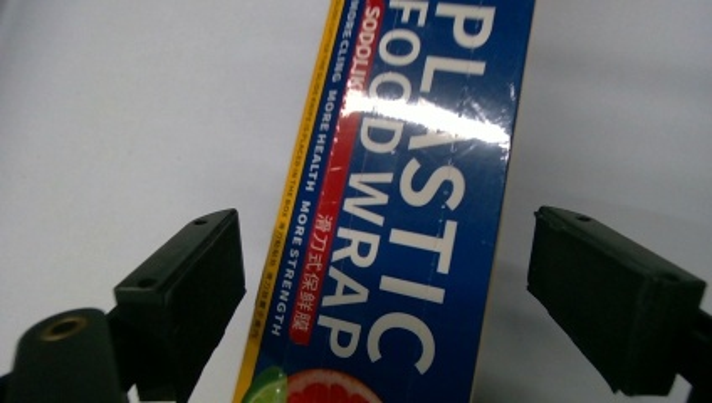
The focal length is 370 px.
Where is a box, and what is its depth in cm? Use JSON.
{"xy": [366, 326], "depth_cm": 7.8}
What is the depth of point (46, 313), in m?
0.166
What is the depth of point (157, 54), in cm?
17.8
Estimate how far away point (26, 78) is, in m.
0.193
